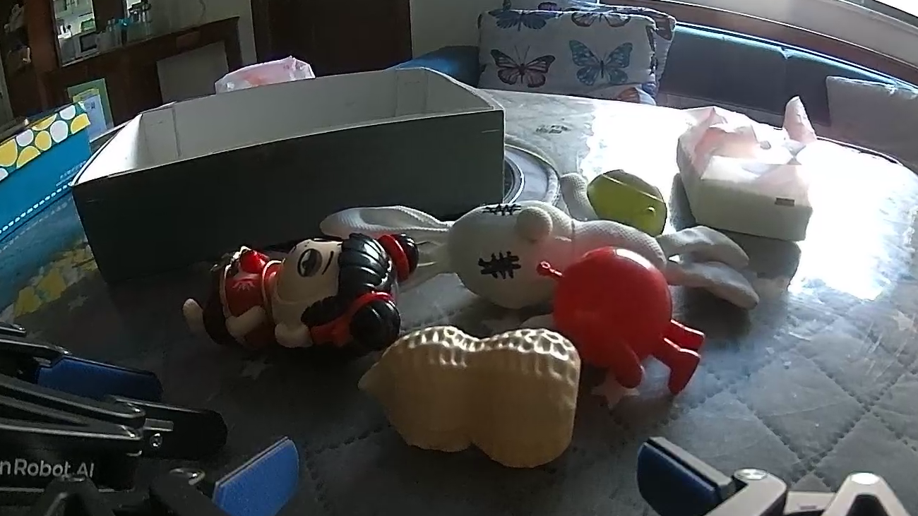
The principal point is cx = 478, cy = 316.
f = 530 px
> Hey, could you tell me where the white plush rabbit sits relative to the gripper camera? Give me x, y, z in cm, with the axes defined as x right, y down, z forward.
1.9, -2.8, 22.8
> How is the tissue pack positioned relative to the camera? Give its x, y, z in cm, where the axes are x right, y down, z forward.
17.6, -8.5, 29.3
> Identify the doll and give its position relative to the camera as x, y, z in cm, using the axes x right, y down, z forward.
-5.9, -0.8, 19.4
